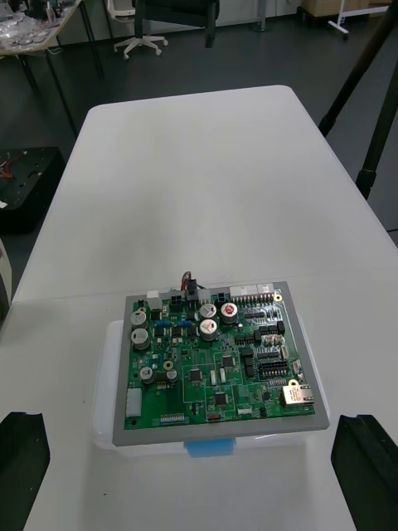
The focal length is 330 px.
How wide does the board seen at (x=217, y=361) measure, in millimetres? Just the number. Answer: 170
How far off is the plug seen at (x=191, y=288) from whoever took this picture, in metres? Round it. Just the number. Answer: 0.37
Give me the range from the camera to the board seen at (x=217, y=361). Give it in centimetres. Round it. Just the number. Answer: 32
